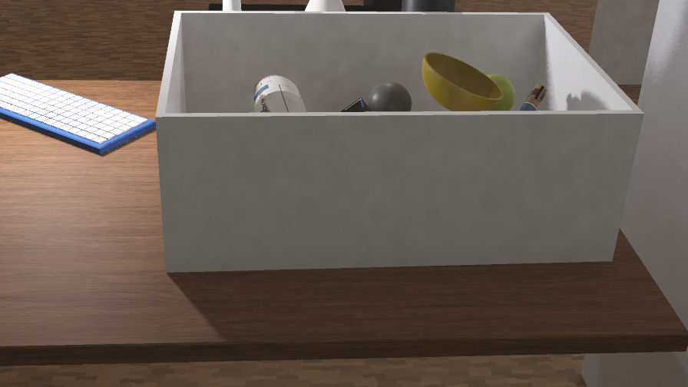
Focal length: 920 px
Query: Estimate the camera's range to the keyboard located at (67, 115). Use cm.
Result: 155 cm.
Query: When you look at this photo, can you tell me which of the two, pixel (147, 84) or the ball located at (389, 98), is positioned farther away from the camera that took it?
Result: Pixel (147, 84).
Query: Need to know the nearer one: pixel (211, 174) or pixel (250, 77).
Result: Pixel (211, 174).
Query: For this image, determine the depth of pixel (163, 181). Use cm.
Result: 112 cm.
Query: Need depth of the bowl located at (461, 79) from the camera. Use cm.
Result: 134 cm.
